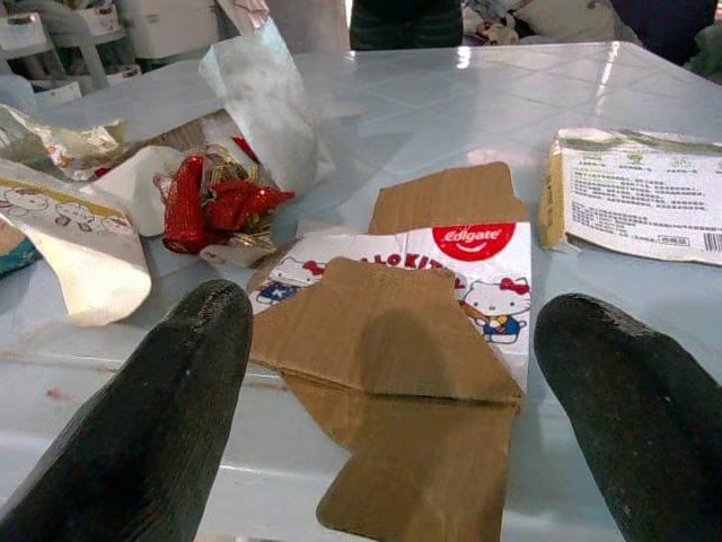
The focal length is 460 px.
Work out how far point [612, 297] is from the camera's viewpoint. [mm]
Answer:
184 millimetres from the camera.
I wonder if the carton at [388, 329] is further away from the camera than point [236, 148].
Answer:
No
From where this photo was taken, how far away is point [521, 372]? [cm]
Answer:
It's 14.7 centimetres away.
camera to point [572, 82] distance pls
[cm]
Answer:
Looks like 51.5 centimetres.
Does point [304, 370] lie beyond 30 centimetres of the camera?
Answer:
No
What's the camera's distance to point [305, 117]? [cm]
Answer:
I'd say 25.6 centimetres.
